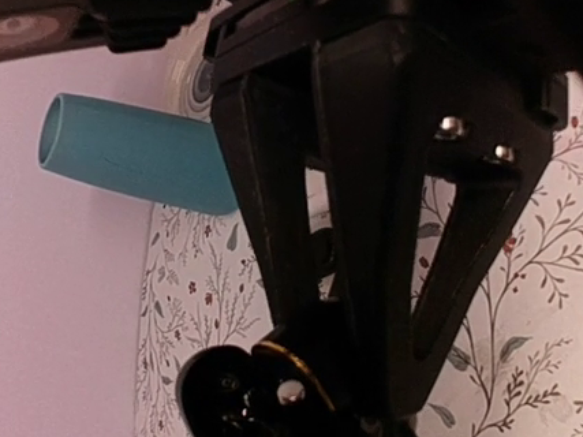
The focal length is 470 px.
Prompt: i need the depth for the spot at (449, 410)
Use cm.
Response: The camera is 30.0 cm from the spot at (449, 410).

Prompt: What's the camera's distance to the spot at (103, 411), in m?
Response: 0.628 m from the camera.

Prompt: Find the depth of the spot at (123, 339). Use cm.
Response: 65.3 cm.

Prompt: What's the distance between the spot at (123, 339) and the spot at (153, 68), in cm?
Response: Straight line: 40.4 cm.

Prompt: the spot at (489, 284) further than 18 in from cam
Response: No.

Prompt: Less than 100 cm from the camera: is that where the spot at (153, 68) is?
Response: Yes.

